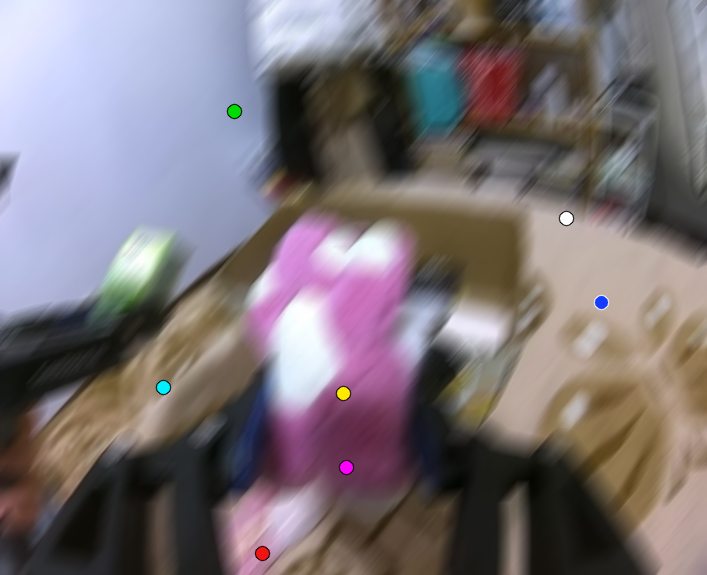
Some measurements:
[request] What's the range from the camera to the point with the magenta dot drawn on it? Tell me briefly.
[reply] About 86 millimeters.
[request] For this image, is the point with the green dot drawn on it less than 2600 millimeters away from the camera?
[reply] yes
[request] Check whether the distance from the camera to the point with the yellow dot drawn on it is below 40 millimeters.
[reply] no
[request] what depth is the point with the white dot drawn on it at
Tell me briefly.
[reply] Estimated at 409 millimeters.
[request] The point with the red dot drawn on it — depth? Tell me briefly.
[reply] 161 millimeters from the camera.
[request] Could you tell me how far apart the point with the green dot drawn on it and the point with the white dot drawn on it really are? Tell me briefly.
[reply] Looks like 1201 millimeters.
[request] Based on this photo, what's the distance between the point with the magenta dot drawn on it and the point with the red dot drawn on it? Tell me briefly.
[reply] About 170 millimeters.
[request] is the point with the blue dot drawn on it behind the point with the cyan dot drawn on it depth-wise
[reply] no
